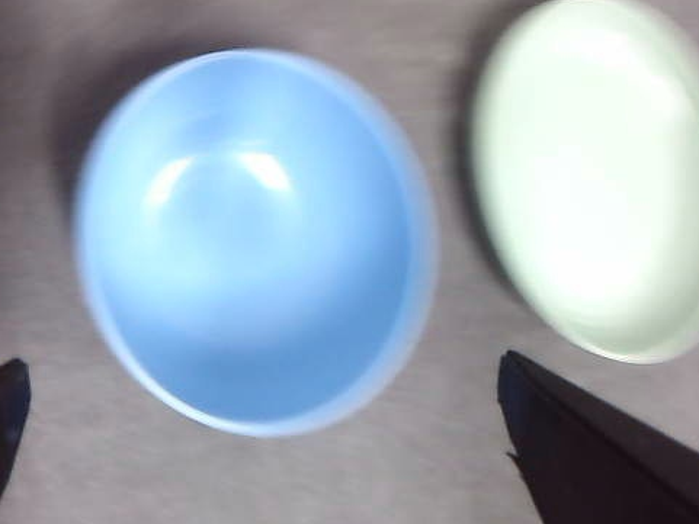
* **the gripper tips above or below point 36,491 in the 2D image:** above
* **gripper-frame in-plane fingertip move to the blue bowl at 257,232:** left by 0.5 cm; down by 3.7 cm
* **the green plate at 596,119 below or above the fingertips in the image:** above
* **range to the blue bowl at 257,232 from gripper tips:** 16.7 cm
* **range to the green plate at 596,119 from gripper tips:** 33.8 cm
